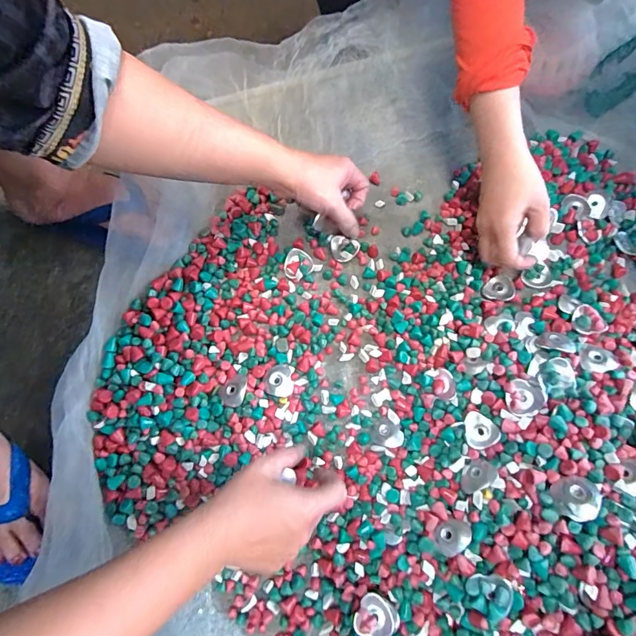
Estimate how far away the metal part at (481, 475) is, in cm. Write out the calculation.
Edges: (461, 477), (497, 477)
Physical span ≈ 3.5 cm
Span in pixels = 497 - 461 = 36 px
Focal length ≈ 410 px
Depth = focal length * physical span / span in pixels = 410 * 3.5 / 36 = 39.9 cm
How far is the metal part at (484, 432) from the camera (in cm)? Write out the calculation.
Edges: (475, 411), (475, 449)
Physical span ≈ 3.8 cm
Span in pixels = 449 - 411 = 38 px
Depth = focal length * physical span / span in pixels = 410 * 3.8 / 38 = 41.0 cm
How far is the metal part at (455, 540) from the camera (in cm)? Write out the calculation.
Edges: (451, 519), (451, 557)
Physical span ≈ 3.6 cm
Span in pixels = 557 - 519 = 38 px
Depth = focal length * physical span / span in pixels = 410 * 3.6 / 38 = 38.8 cm
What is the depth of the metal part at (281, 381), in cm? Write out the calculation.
Edges: (279, 364), (279, 398)
Physical span ≈ 3.7 cm
Span in pixels = 398 - 364 = 34 px
Depth = focal length * physical span / span in pixels = 410 * 3.7 / 34 = 44.6 cm
